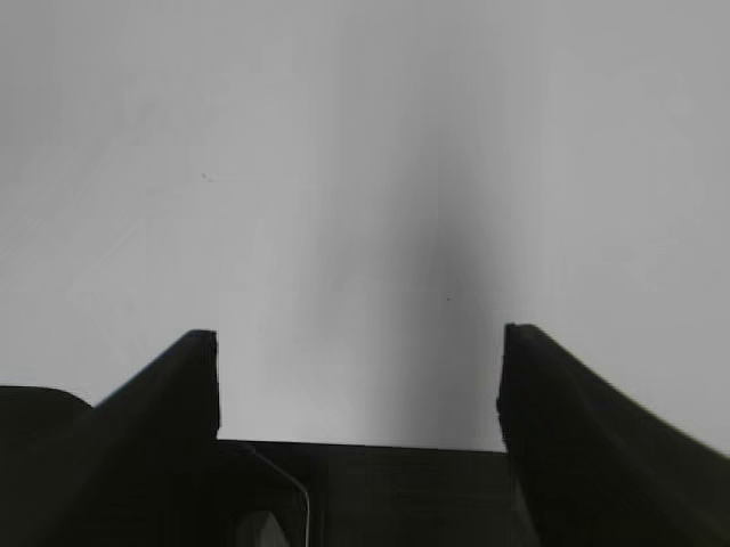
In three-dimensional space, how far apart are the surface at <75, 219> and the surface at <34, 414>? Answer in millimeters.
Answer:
115 mm
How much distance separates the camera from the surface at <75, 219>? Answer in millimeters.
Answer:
341 mm
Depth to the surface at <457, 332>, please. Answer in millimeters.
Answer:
332 mm
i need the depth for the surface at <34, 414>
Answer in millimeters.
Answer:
322 mm
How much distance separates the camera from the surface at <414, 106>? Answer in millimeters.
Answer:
354 mm
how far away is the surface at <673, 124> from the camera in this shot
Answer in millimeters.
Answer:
353 mm
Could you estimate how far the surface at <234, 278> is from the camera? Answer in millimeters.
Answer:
335 mm
